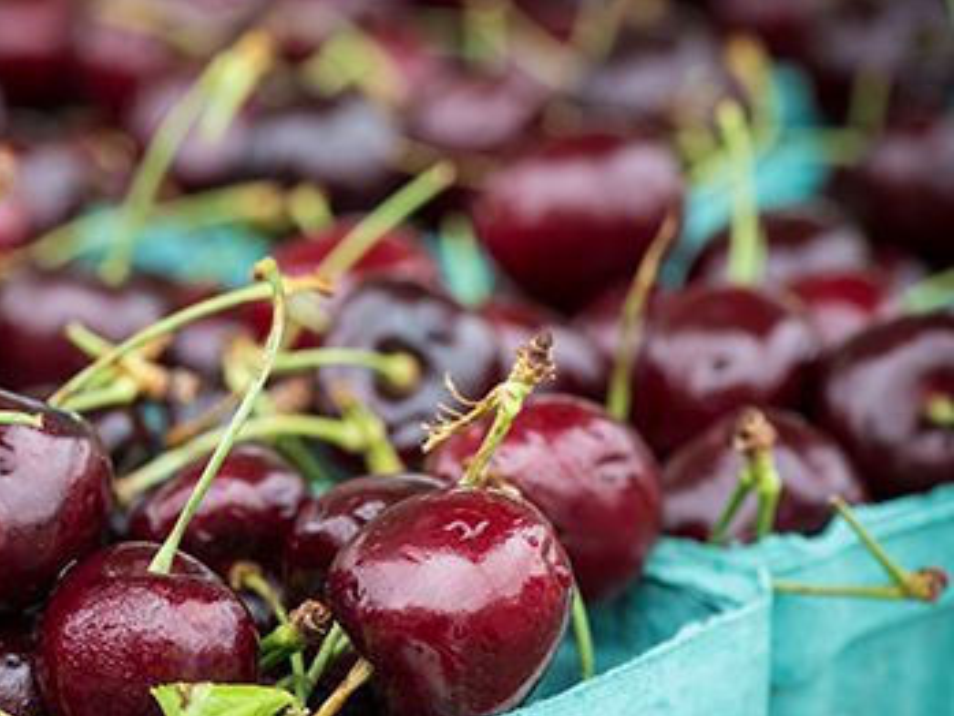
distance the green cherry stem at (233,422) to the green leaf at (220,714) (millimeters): 34
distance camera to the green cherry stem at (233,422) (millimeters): 328
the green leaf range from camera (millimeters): 309
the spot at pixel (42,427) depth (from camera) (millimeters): 329
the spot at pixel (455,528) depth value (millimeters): 317
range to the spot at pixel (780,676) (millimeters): 360
